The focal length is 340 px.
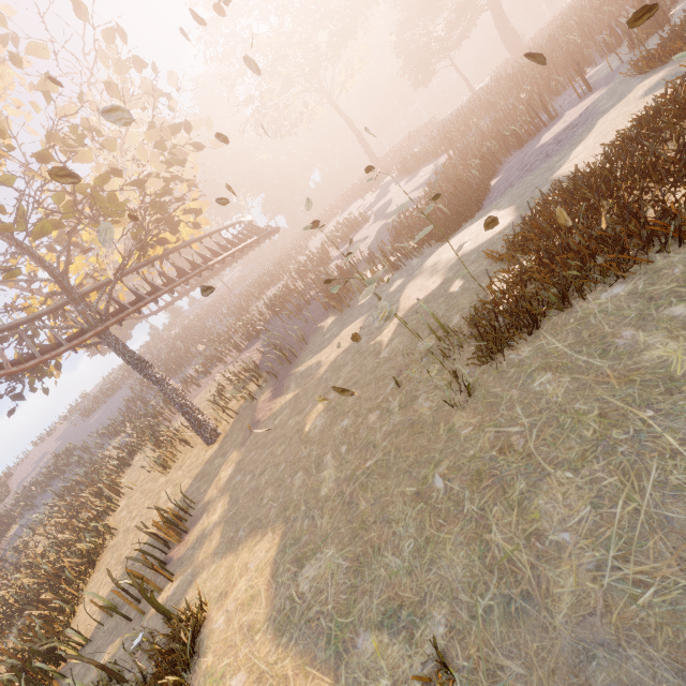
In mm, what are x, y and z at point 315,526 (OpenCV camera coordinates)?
(-421, 2835, 5289)

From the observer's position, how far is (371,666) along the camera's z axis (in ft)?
10.5

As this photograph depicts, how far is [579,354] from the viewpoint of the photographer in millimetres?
3873

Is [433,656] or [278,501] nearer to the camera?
[433,656]

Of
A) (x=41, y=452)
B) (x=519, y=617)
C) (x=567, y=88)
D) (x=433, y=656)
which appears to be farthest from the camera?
(x=41, y=452)

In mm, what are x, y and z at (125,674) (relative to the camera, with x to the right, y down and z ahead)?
(-3839, 5867, 6066)

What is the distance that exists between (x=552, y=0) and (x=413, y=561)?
84.8 meters

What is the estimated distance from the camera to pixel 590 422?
325cm

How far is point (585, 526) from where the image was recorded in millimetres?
2738

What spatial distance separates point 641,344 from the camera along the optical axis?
339cm

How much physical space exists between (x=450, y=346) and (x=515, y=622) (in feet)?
13.4

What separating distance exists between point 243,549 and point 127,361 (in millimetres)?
11103

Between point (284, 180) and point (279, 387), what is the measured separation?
64432 millimetres

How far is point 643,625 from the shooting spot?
2.18 metres

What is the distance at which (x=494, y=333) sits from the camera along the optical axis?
4.68 meters

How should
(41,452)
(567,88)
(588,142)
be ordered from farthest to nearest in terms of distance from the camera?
(41,452) → (567,88) → (588,142)

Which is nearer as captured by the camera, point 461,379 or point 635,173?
point 461,379

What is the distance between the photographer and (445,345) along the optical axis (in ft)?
19.3

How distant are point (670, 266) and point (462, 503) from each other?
3461 mm

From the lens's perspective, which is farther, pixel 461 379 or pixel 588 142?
pixel 588 142

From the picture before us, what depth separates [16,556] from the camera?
2367 cm

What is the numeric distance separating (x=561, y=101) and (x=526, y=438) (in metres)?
19.6

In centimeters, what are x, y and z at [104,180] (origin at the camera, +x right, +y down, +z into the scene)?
(-713, -485, 1025)
